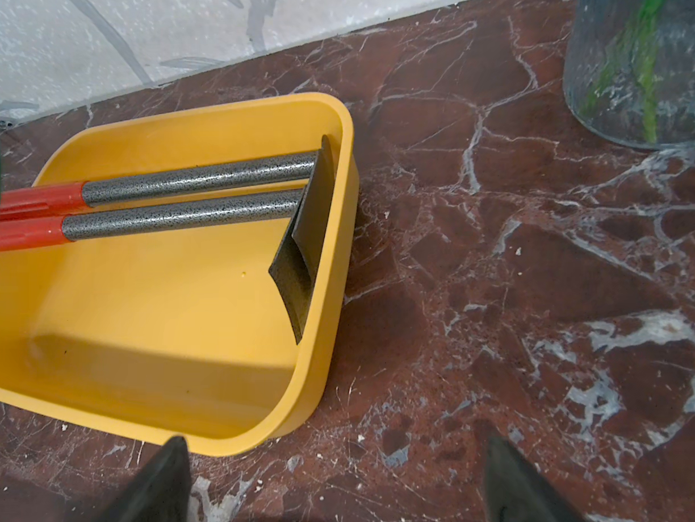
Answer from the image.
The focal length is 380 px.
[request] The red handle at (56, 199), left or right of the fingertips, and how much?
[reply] Left by 25.7 cm
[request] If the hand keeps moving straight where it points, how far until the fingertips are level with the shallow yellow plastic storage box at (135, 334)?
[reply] 21.4 cm
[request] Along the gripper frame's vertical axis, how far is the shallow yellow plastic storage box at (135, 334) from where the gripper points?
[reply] Down by 14.7 cm
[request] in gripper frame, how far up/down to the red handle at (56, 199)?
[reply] Down by 4.3 cm
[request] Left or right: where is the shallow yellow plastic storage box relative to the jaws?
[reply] Left
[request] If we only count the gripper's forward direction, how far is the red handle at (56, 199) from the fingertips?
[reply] 26.3 cm
